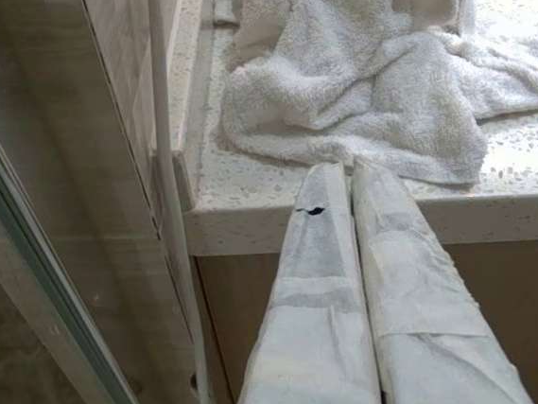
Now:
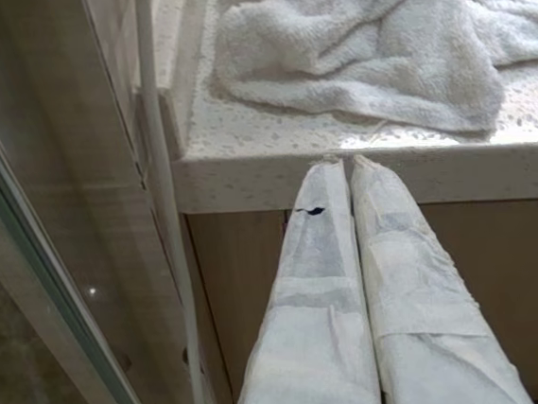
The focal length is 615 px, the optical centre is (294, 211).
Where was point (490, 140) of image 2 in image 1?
[473, 192]
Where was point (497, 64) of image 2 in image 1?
[481, 118]
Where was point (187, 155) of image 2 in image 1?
[197, 206]
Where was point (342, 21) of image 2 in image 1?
[339, 81]
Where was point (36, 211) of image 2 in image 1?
[65, 266]
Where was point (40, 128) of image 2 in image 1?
[68, 191]
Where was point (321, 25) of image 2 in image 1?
[320, 86]
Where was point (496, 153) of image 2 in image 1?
[480, 203]
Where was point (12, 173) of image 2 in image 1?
[46, 237]
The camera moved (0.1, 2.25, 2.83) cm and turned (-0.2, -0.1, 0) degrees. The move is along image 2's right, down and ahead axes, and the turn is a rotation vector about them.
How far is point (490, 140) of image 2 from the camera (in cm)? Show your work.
In image 1: (473, 192)
Lens distortion: small
With the camera's turn undone = (473, 192) rotated by (0.2, 0.1, 0) degrees = (474, 190)
Disparity in y = 190 - 140 = 50 px
Pixels from centre = 190 - 211 = -21 px
Depth = (focal length * move down - pixels from centre * move ahead) / disparity = (615 * 2.25 - (-21) * 2.83) / 50 = (1383.75 - (-59.43)) / 50 = 1443.18 / 50 = 28.9 cm
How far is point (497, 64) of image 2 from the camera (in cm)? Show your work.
In image 1: (481, 118)
Lens distortion: small
With the camera's turn undone = (481, 118) rotated by (0.2, 0.1, 0) degrees = (482, 116)
Disparity in y = 116 - 64 = 52 px
Pixels from centre = 116 - 211 = -95 px
Depth = (focal length * move down - pixels from centre * move ahead) / disparity = (615 * 2.25 - (-95) * 2.83) / 52 = (1383.75 - (-268.85)) / 52 = 1652.6 / 52 = 31.8 cm
